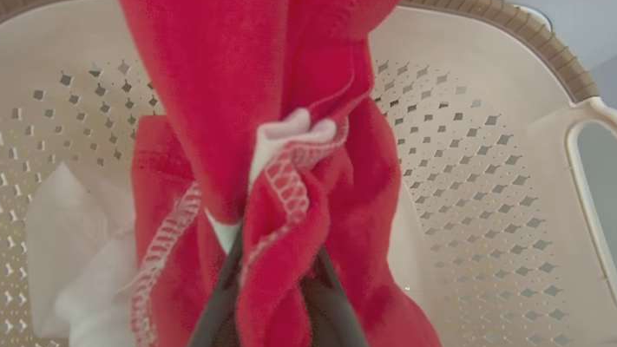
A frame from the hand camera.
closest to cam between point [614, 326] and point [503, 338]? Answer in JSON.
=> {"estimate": "point [614, 326]"}
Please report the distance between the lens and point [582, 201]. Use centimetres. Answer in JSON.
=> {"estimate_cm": 19.0}
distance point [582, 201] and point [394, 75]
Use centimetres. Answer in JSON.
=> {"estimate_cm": 10.7}
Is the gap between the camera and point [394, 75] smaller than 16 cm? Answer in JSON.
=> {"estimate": false}
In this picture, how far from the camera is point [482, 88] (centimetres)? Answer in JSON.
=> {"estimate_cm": 21.2}
